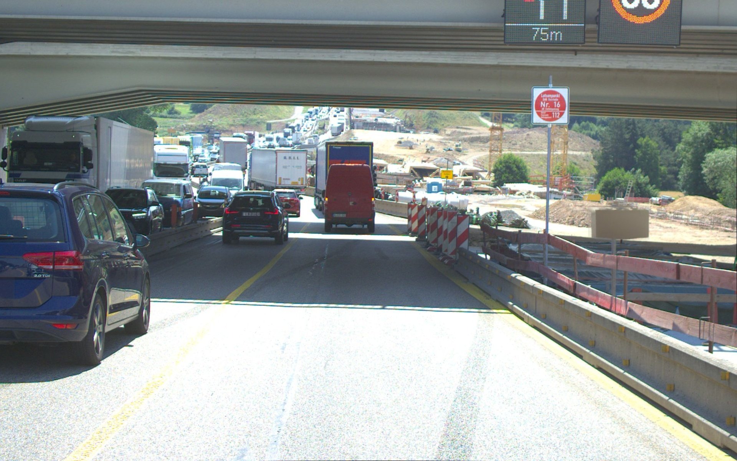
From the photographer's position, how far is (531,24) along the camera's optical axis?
21612 mm

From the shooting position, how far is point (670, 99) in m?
51.9

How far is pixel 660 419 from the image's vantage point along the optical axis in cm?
960

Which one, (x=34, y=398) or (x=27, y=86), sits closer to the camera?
(x=34, y=398)

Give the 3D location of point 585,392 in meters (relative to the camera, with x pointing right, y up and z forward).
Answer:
(1.83, -1.37, 10.96)

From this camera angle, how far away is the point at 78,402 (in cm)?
995

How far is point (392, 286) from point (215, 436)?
14938 millimetres

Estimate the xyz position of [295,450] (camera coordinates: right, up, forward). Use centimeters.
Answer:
(-43, -137, 811)

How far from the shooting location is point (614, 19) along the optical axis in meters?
21.2

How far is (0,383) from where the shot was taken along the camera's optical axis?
35.7 ft

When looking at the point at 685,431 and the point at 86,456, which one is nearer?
the point at 86,456

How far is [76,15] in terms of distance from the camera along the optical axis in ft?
82.8

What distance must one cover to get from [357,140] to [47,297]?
60.2 metres

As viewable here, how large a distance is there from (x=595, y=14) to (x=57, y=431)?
14917mm

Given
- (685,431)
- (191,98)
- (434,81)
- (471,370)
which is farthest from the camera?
(191,98)

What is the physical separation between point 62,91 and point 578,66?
22.6 meters

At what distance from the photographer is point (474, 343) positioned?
14.5 metres

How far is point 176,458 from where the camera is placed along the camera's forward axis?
7827 mm

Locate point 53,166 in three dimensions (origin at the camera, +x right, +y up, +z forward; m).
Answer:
(-10.48, 1.97, 44.12)

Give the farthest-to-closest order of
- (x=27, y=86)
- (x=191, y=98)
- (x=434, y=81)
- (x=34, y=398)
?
(x=191, y=98) → (x=27, y=86) → (x=434, y=81) → (x=34, y=398)

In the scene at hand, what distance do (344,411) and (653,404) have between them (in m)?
2.46

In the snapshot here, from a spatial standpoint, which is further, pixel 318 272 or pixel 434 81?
pixel 434 81

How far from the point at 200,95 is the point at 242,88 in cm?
495
